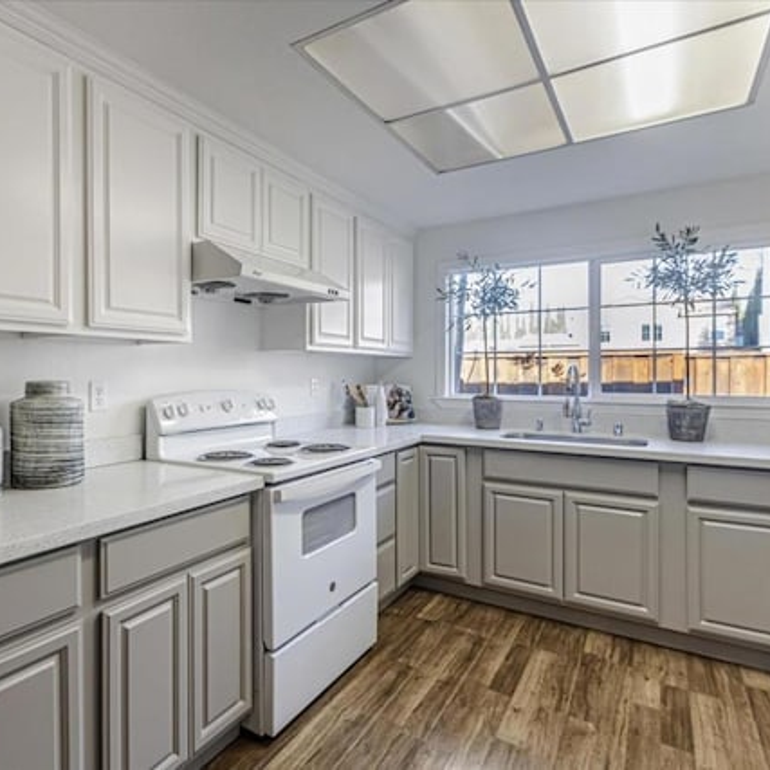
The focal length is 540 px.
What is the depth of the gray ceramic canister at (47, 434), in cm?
166.0
